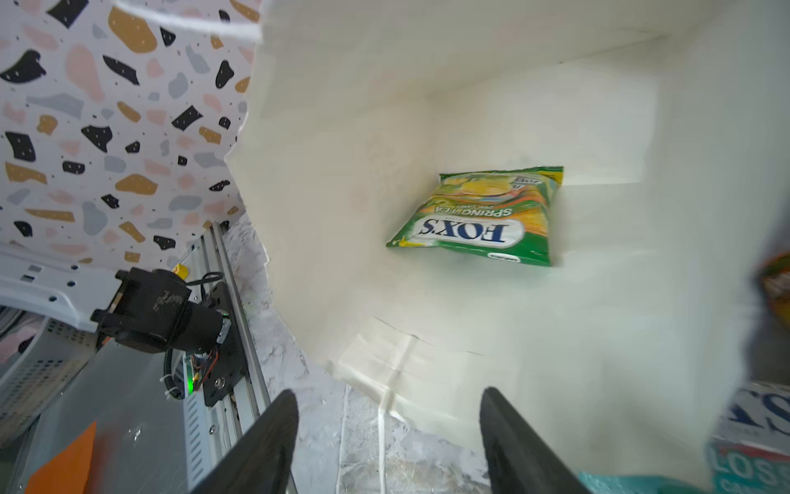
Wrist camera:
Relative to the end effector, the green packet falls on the right.
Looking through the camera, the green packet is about 241 millimetres away.
